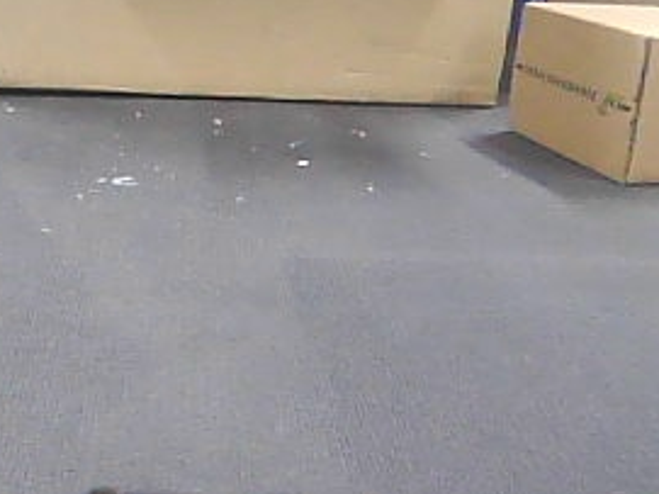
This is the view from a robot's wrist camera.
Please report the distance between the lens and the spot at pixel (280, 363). around 0.499 meters
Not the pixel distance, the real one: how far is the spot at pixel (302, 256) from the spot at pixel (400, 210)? around 0.115 meters
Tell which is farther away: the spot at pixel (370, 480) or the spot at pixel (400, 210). the spot at pixel (400, 210)
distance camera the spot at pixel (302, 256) around 0.625 meters
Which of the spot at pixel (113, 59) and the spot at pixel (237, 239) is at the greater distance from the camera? the spot at pixel (113, 59)
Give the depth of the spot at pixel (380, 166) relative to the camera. around 0.808 meters
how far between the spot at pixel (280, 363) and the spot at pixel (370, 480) around 0.097 meters
